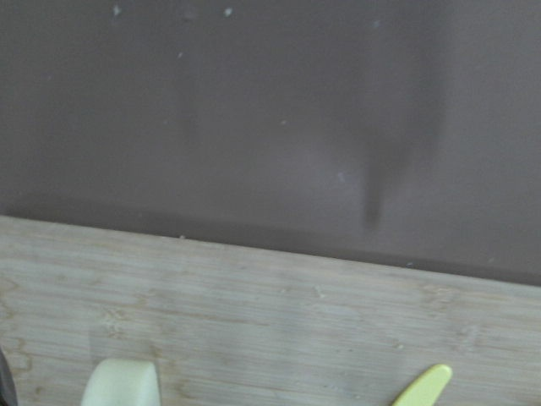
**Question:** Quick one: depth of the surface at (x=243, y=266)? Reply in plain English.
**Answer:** Somewhere near 20.0 cm.

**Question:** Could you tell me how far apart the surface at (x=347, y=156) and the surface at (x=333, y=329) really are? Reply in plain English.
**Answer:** ~9.3 cm

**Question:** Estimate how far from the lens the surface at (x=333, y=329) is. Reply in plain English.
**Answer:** Looks like 20.9 cm.

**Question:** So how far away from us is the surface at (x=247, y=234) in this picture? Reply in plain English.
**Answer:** Somewhere near 20.5 cm.

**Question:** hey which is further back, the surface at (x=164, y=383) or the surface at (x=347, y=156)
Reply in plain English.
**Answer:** That would be the surface at (x=164, y=383).

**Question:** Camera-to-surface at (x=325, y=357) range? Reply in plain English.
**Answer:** 21.8 cm.

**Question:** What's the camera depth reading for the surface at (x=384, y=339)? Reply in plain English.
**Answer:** The surface at (x=384, y=339) sits about 20.9 cm away.

